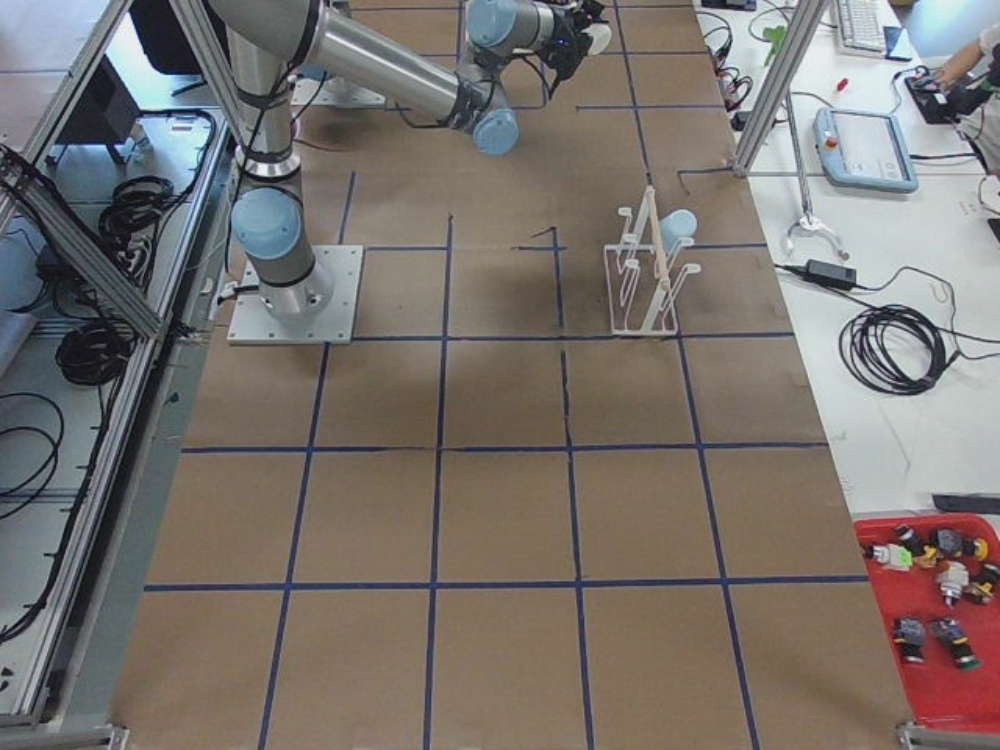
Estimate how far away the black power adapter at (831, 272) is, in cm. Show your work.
Endpoints: (806, 266), (856, 278)
Real size ≈ 11.5 cm
Size in pixels = √((856 - 806)² + (278 - 266)²) = 51 px
Focal length ≈ 580 px
Distance = focal length · real size / size in pixels = 580 · 11.5 / 51 = 130.8 cm
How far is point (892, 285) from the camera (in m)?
1.33
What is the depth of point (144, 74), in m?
2.89
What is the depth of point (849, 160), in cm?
149.4
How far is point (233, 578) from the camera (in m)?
0.95
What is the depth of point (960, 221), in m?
1.42
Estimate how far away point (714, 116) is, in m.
1.51
